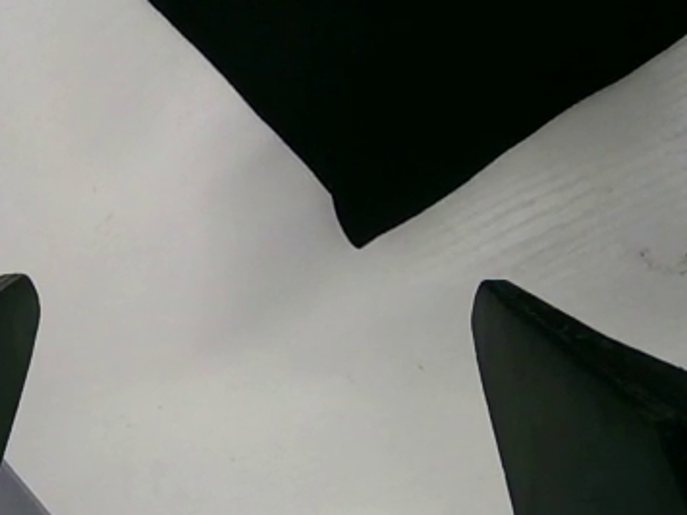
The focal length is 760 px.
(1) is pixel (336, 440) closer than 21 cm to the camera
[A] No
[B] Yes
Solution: A
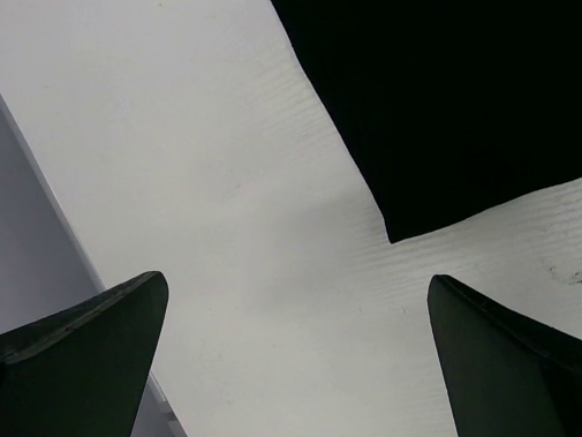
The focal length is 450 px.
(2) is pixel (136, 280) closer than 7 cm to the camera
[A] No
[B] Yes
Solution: A
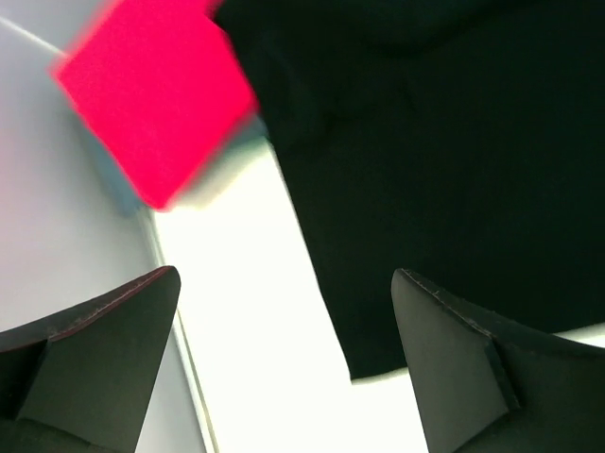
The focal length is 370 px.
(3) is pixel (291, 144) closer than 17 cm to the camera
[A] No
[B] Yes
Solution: A
